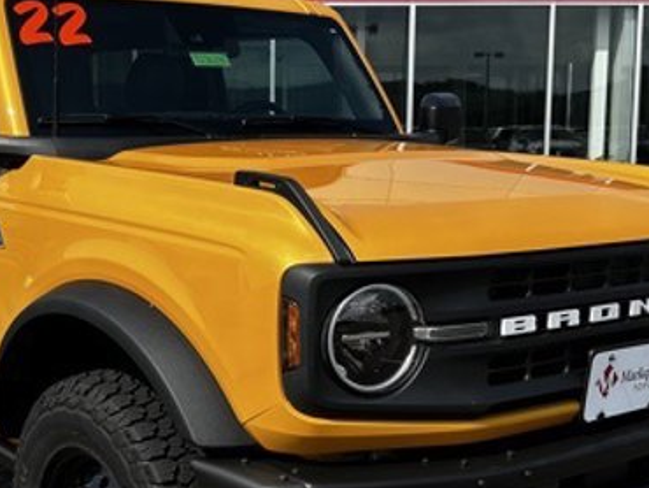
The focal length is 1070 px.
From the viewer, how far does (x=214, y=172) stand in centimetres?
277

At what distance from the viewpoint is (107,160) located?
3.02m

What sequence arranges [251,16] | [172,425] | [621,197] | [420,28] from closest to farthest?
[172,425] < [621,197] < [251,16] < [420,28]

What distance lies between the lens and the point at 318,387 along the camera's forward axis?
2.19 m

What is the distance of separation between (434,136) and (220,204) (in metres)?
1.96

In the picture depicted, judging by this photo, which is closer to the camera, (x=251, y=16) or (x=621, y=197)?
(x=621, y=197)

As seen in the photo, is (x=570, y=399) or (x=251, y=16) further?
(x=251, y=16)

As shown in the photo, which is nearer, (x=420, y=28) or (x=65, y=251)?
(x=65, y=251)

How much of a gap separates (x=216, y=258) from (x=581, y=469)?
98 cm

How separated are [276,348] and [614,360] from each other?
92 cm

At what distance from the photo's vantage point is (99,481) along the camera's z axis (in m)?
2.70

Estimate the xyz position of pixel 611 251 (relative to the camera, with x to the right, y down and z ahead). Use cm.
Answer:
(68, 2, 260)

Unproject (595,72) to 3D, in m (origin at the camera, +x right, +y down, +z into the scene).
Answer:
(3.62, -2.29, 14.71)

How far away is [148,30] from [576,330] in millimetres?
1865

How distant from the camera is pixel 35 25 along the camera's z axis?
340 centimetres

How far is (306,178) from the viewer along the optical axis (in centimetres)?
277

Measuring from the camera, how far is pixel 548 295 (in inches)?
99.4

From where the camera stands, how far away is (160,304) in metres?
2.49

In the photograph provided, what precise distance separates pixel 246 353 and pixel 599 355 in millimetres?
893

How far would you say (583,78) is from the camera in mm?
14655

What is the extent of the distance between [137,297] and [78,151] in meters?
0.69

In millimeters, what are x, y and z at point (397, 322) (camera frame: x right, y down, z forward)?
(154, 168, 2305)

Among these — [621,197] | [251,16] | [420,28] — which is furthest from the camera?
[420,28]
